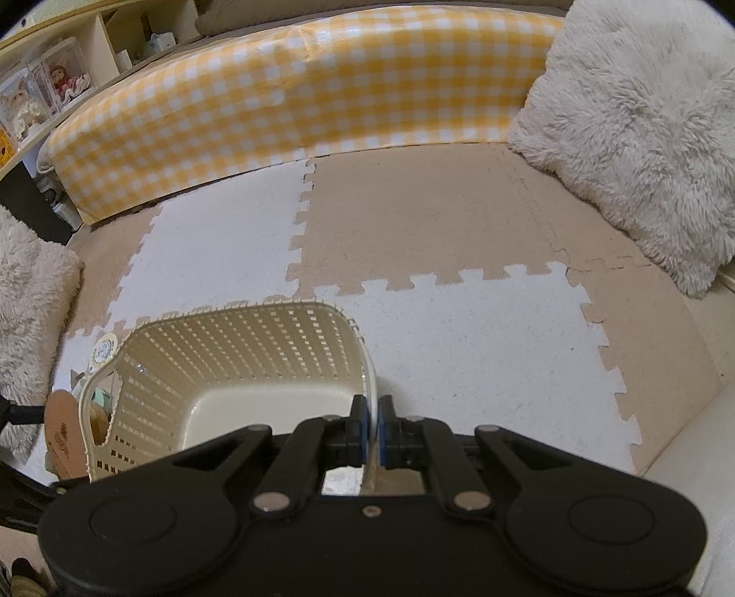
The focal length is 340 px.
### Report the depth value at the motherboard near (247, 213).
Not found.

### Point to the basket, then give the depth in m.
(238, 340), 0.211 m

